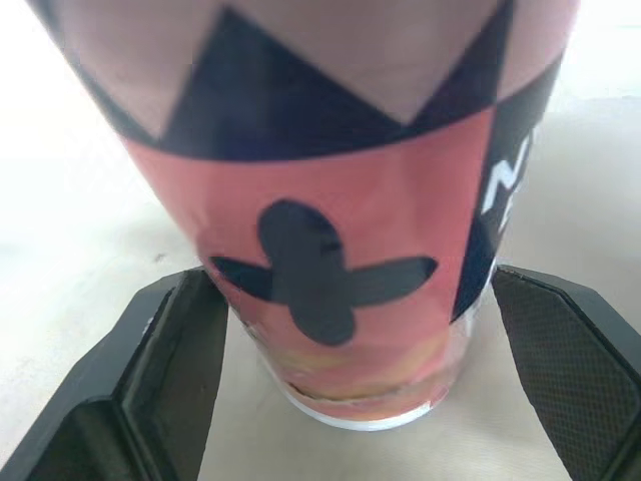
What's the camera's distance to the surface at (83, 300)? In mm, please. 134 millimetres
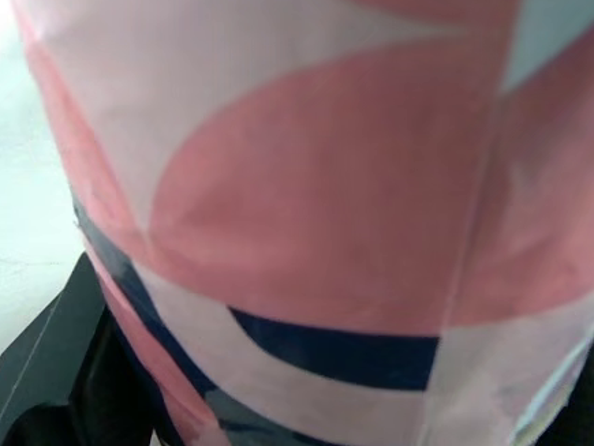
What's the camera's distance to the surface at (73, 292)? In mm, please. 70 millimetres
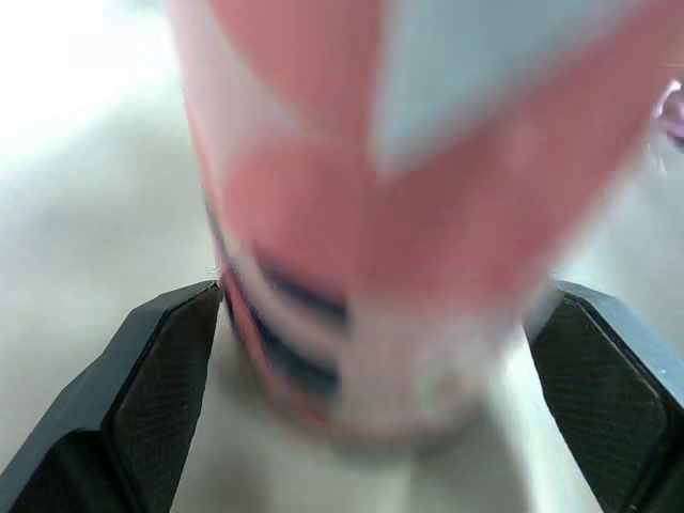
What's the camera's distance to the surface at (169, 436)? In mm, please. 71 millimetres
